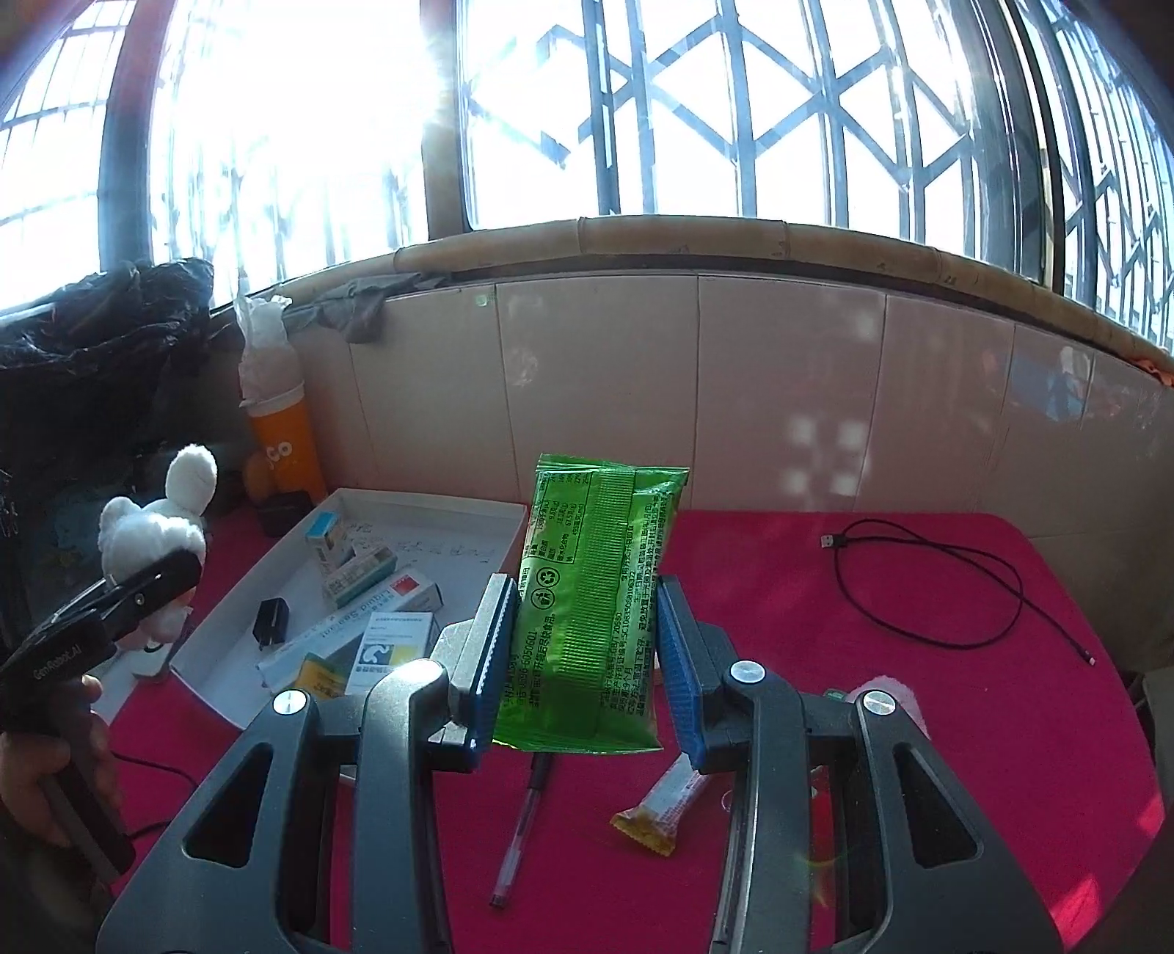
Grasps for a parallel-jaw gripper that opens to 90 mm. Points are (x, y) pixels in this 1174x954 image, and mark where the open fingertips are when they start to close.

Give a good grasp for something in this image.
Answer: [[248, 633], [302, 625]]

